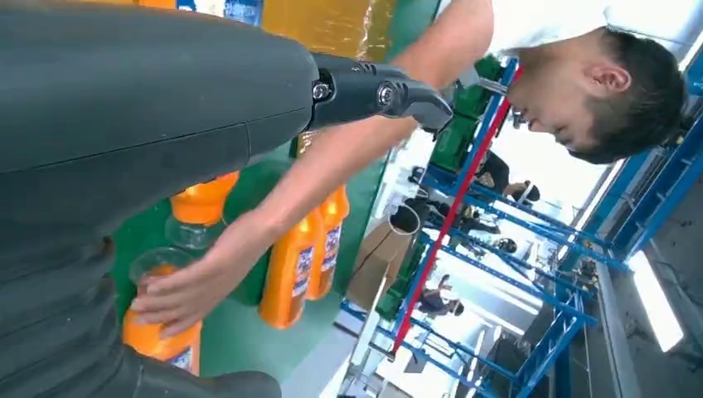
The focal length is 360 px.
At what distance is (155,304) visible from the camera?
1.141 ft

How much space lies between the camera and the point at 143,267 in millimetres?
357
